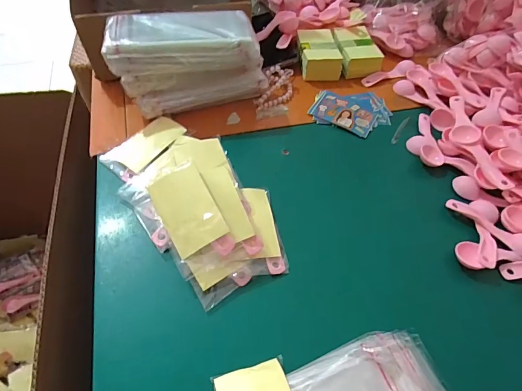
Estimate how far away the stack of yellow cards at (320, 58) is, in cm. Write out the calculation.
Edge pixels: (320, 29), (320, 81)
Real size: about 9.1 cm
Size in the image = 81 - 29 = 52 px
Focal length: about 340 px
Distance from the camera = focal length * real size / size in the image = 340 * 9.1 / 52 = 59.5 cm
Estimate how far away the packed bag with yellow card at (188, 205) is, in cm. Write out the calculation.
Edge pixels: (168, 173), (206, 245)
Real size: about 8.7 cm
Size in the image = sqrt((206 - 168)^2 + (245 - 173)^2) = 81 px
Distance from the camera = focal length * real size / size in the image = 340 * 8.7 / 81 = 36.5 cm
